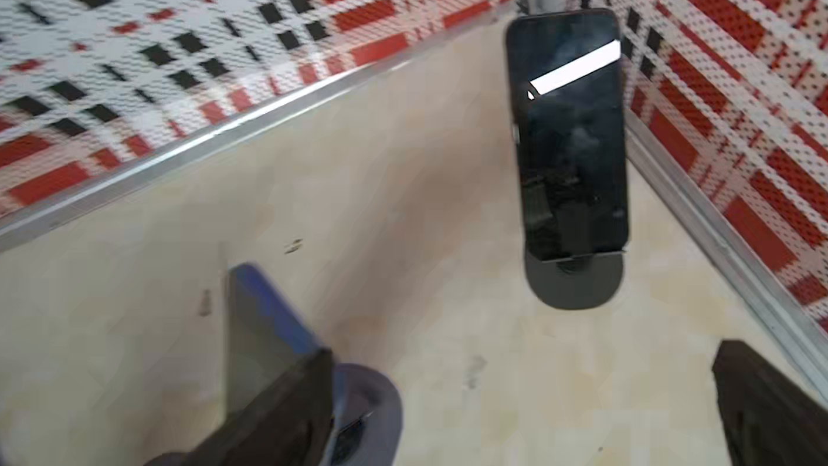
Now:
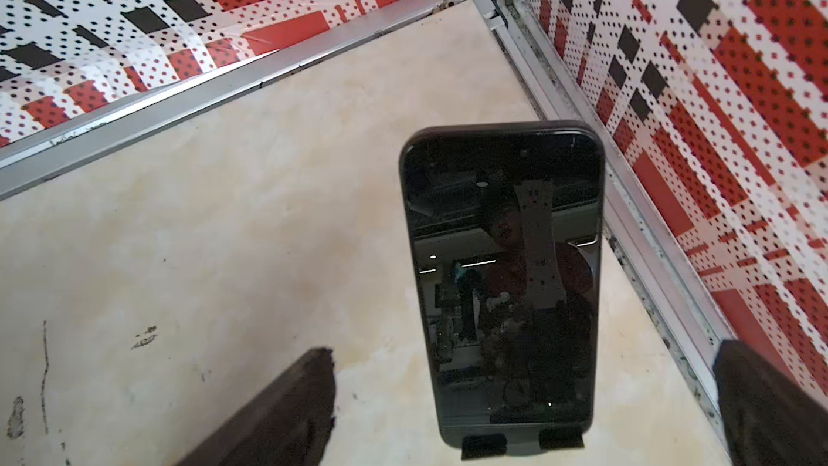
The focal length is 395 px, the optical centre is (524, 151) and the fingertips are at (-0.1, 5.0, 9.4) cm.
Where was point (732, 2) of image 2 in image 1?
out of view
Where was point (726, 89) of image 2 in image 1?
[700, 21]
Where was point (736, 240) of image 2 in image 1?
[728, 145]
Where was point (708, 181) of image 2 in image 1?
[701, 104]
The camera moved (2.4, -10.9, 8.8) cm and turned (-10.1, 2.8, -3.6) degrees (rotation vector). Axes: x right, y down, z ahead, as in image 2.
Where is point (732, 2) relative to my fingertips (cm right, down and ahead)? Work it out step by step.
Match in image 1: out of view, so can't triangulate
Depth by eye ≈ 18.1 cm
Right of the camera ≈ 9.5 cm
Down from the camera ≈ -6.4 cm
From the fingertips = (right, down, depth) - fingertips = (9.5, -6.4, 18.1) - (-0.1, 5.0, 9.4) = (9.6, -11.4, 8.7) cm
Between the fingers? no
